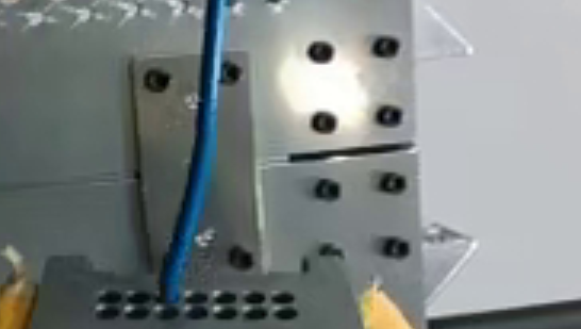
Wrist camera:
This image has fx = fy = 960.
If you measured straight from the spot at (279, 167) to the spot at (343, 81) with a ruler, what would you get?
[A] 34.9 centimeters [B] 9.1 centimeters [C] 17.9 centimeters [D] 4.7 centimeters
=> D
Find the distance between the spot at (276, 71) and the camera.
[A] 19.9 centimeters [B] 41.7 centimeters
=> B
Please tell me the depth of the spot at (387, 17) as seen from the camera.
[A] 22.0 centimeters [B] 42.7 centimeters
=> B
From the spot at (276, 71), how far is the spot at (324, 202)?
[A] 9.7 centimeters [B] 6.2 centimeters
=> B
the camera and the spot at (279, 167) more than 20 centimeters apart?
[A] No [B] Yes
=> B
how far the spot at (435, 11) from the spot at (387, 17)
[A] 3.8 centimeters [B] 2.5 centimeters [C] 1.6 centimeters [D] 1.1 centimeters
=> A
